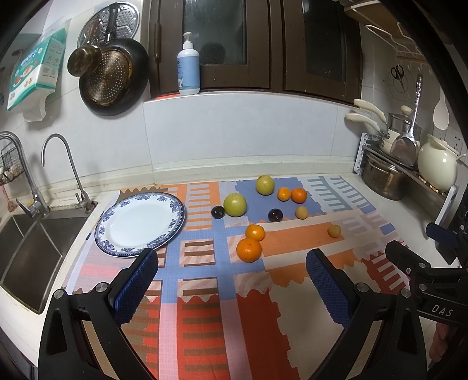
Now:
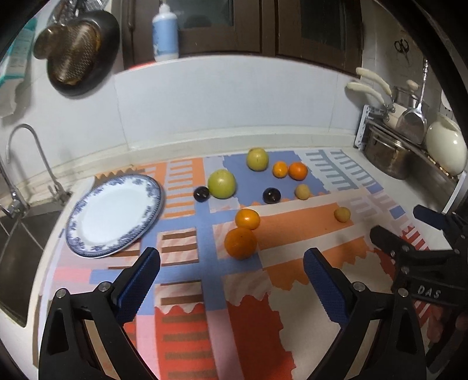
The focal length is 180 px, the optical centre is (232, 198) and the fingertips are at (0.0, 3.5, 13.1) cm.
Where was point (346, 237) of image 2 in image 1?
[337, 249]
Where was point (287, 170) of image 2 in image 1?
[289, 194]
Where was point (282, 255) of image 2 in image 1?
[282, 261]
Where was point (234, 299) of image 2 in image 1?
[242, 292]
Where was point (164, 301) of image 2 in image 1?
[186, 292]
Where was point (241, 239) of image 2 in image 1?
[249, 247]
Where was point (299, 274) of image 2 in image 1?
[295, 276]
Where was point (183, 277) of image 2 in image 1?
[202, 275]
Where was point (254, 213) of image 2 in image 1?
[261, 228]
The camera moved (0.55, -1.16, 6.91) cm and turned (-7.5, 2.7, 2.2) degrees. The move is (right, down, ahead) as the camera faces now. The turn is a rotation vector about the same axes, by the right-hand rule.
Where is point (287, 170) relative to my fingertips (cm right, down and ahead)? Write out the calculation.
Match in image 1: (289, 194)
Lens distortion: small
With the camera's turn undone = (289, 194) rotated by (7.5, -2.7, -2.2) degrees = (280, 168)
Parallax in x = 280 - 287 = -7 px, too small to triangulate
Depth ≈ 35.2 cm
Right of the camera ≈ 11.2 cm
Down from the camera ≈ -5.8 cm
From the fingertips = (right, down, depth) - fingertips = (11.2, -5.8, 35.2) - (0.0, 3.5, 13.1) = (11.2, -9.3, 22.1) cm
If I closed now, would that point be between the fingertips? no
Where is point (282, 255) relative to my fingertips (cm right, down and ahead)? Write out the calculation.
Match in image 1: (282, 261)
Lens distortion: too large to triangulate
Depth ≈ 22.6 cm
Right of the camera ≈ 6.8 cm
Down from the camera ≈ 7.7 cm
From the fingertips = (right, down, depth) - fingertips = (6.8, 7.7, 22.6) - (0.0, 3.5, 13.1) = (6.8, 4.2, 9.5) cm
If I closed now, would that point be between the fingertips? no
